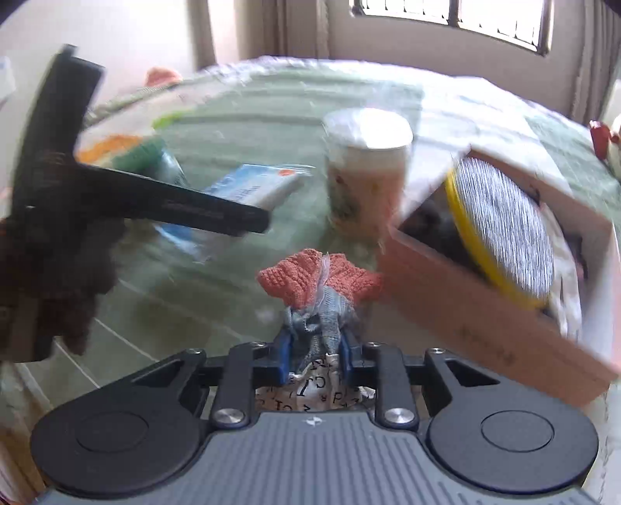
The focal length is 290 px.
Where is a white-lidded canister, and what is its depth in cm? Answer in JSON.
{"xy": [369, 142], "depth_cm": 19.6}
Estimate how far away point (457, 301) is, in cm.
15.8
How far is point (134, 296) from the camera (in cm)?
22.5
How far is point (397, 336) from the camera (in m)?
0.194
